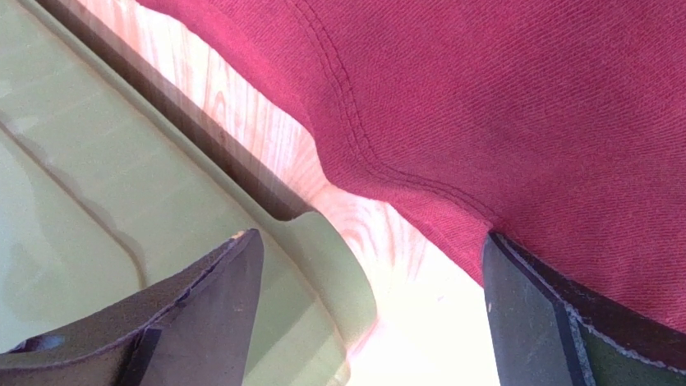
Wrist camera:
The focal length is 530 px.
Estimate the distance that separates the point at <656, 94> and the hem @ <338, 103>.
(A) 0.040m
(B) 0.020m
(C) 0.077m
(C)
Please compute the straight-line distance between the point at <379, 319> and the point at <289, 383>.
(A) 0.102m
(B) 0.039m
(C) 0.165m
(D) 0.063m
(D)
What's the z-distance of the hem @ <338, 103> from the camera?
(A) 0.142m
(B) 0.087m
(A)
